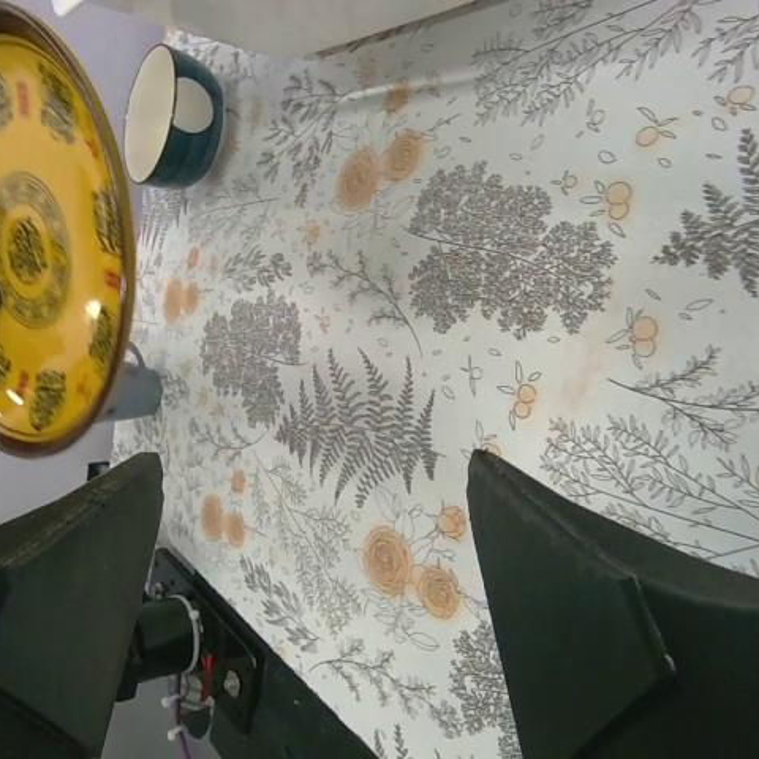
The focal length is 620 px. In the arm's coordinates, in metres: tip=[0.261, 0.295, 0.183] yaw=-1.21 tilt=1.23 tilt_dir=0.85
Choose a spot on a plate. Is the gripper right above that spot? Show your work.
Plate: at (8, 193)
Going straight down, the gripper lands at: (650, 462)
Gap right in the picture ≈ -0.114 m
Gap up in the picture ≈ 0.094 m
Picture right, in the arm's axes = (cos(yaw), sin(yaw)) = (cos(-1.21), sin(-1.21)) = (0.353, -0.936)
Picture up, in the arm's axes = (-sin(yaw), cos(yaw)) = (0.936, 0.353)
Move = gap right * picture right + gap up * picture up = -0.114 * (0.353, -0.936) + 0.094 * (0.936, 0.353) = (0.048, 0.140) m
Target = tip + move = (0.261, 0.295) + (0.048, 0.140) = (0.309, 0.435) m
Distance to move = sqrt(0.048^2 + 0.140^2) = 0.148 m
Lined up (within 0.02 m)? 0.148 >= 0.02, so no
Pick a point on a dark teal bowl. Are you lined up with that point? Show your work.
Dark teal bowl: at (177, 101)
Going straight down, the gripper lands at: (650, 462)
Gap right in the picture ≈ -0.309 m
Gap up in the picture ≈ 0.274 m
Picture right, in the arm's axes = (cos(yaw), sin(yaw)) = (cos(-1.21), sin(-1.21)) = (0.353, -0.936)
Picture up, in the arm's axes = (-sin(yaw), cos(yaw)) = (0.936, 0.353)
Move = gap right * picture right + gap up * picture up = -0.309 * (0.353, -0.936) + 0.274 * (0.936, 0.353) = (0.147, 0.386) m
Target = tip + move = (0.261, 0.295) + (0.147, 0.386) = (0.408, 0.681) m
Distance to move = sqrt(0.147^2 + 0.386^2) = 0.413 m
Lined up (within 0.02 m)? 0.413 >= 0.02, so no
